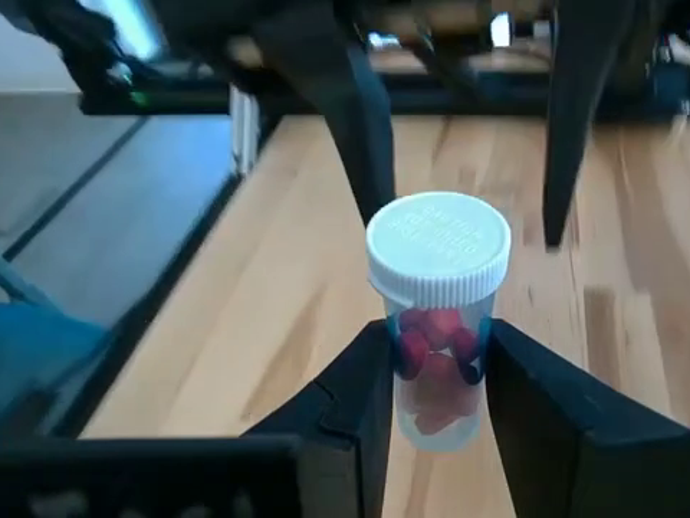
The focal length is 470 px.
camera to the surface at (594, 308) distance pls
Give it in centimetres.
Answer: 30.1 cm
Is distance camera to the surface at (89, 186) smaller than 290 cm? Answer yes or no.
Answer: yes
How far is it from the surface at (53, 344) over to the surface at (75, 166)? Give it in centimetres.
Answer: 173.8 cm
